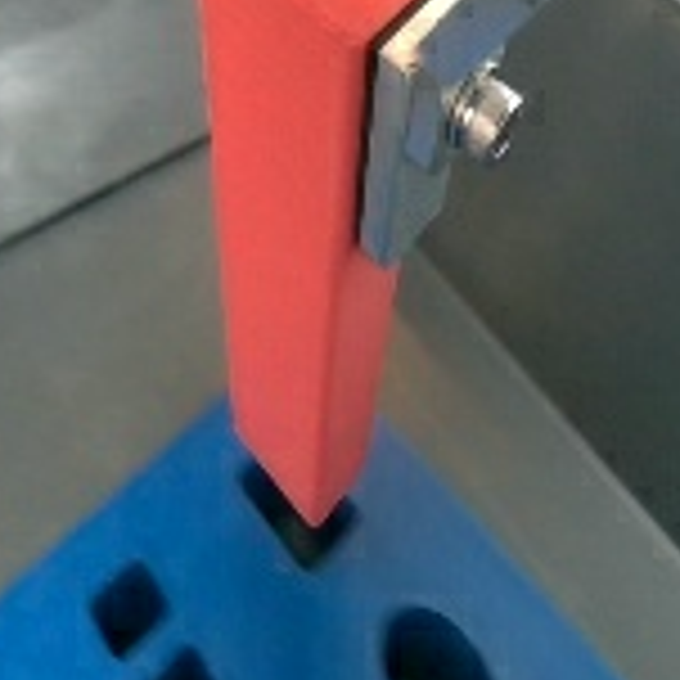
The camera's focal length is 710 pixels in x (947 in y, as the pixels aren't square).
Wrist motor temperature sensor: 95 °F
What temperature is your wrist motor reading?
95 °F
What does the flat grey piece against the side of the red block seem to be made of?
It seems to be made of metal.
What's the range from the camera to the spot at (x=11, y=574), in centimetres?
30.5
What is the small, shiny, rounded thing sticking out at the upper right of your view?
The head of a bolt or screw
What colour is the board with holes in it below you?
Blue
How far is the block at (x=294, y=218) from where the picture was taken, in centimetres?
14.3
